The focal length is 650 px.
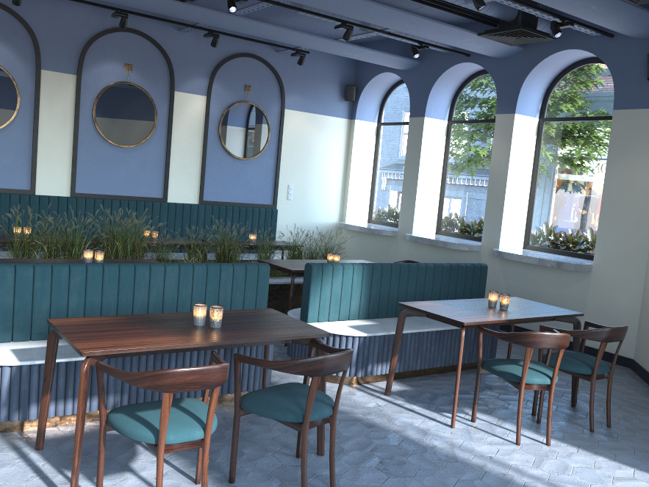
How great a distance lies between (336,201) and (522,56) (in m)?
3.91

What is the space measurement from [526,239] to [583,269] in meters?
1.39

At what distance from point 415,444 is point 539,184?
16.6 feet

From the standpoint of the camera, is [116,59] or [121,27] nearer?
[121,27]

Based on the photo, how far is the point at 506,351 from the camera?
23.1 feet

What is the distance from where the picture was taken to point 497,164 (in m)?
8.26

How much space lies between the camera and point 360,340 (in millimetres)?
5301

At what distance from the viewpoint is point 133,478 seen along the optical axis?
3.43m

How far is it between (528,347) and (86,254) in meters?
3.66

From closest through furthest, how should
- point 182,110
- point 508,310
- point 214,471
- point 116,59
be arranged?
point 214,471 → point 508,310 → point 116,59 → point 182,110

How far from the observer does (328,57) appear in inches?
406

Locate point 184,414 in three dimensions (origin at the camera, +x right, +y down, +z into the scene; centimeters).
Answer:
(-67, 82, 311)

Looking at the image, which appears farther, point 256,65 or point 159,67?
point 256,65

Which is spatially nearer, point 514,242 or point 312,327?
point 312,327

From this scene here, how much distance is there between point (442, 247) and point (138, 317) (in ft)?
19.3

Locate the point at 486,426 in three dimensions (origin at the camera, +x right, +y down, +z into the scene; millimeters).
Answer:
(1165, 1318, 4702)

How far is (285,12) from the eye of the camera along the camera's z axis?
901cm

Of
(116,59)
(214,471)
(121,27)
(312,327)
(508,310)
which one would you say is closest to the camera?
(214,471)

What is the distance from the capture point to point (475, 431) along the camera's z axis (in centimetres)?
458

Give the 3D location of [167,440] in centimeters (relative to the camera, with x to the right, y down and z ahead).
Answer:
(-70, 88, 292)

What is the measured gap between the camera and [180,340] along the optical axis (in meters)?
3.40

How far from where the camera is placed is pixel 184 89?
355 inches

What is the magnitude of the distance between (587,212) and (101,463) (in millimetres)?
6440
